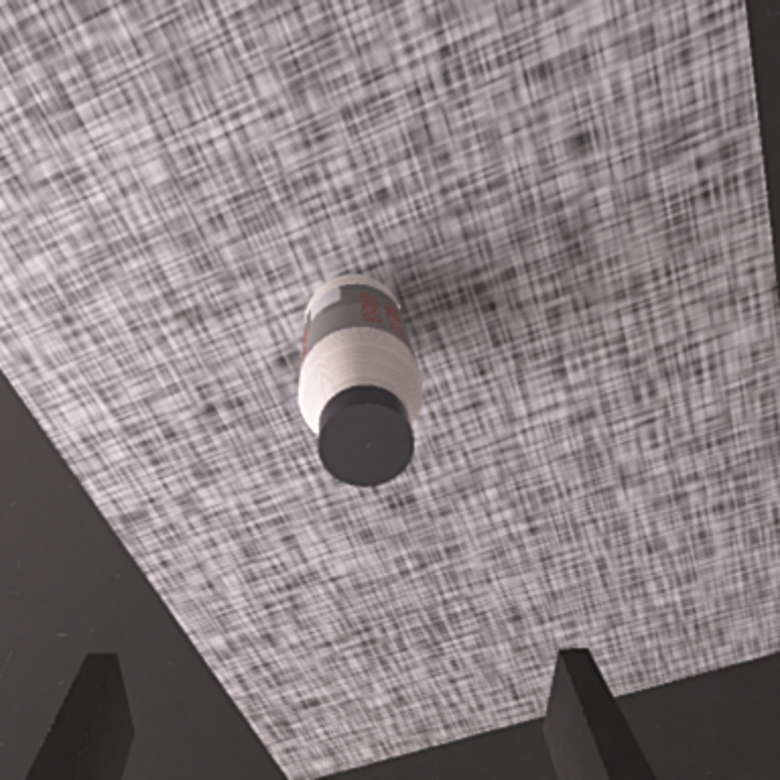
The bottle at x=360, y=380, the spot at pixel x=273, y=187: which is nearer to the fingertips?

It's the bottle at x=360, y=380 that's closer.

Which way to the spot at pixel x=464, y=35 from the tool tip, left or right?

Easy: right.

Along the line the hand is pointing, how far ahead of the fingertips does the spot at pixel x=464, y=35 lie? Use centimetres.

Approx. 20.4 cm.

